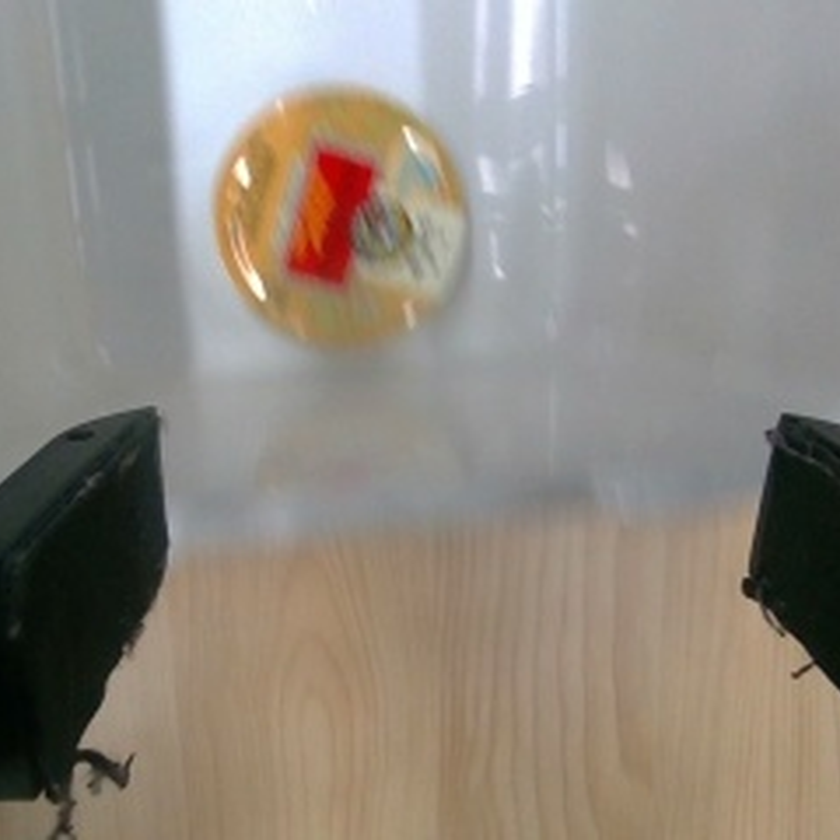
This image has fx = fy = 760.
Q1. Report the depth value at the tin. Tell me briefly.
A1. The tin sits 9.0 inches from the camera.

Q2. Set the gripper width for the tin: how wide is it? Tell me briefly.
A2. From the image, the width of the tin is estimated at 3.0 inches.

